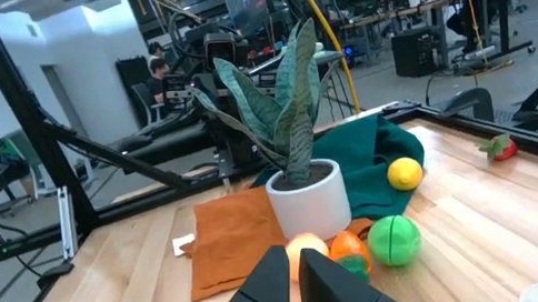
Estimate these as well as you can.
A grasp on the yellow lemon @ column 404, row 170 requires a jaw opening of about 0.043 m.
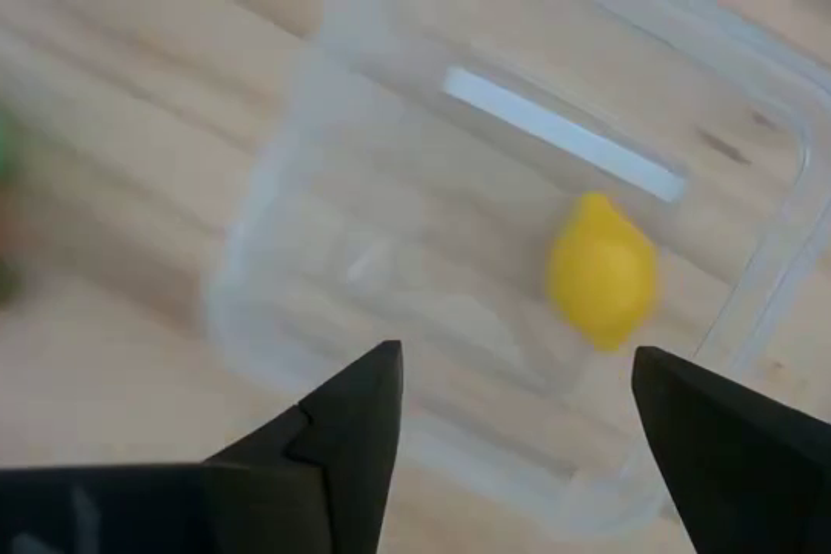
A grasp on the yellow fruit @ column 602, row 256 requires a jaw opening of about 0.049 m.
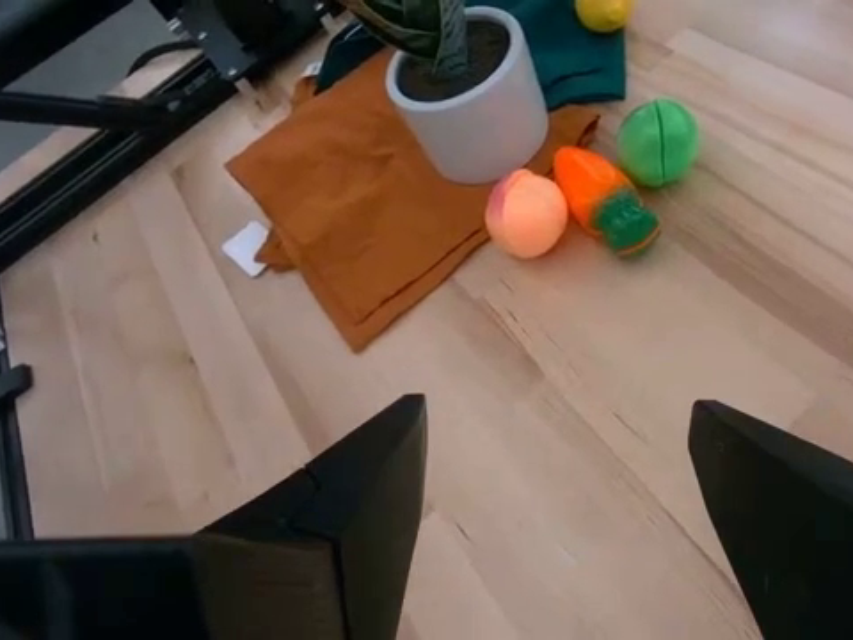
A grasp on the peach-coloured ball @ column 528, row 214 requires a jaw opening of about 0.049 m.
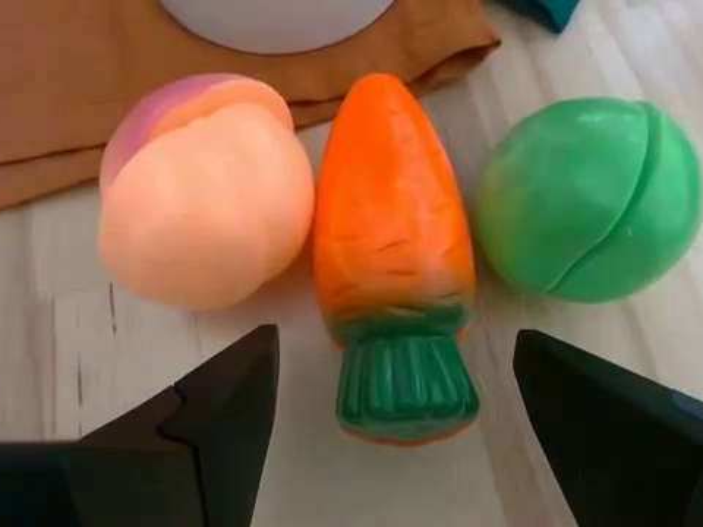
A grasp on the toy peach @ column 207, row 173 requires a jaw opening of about 0.044 m.
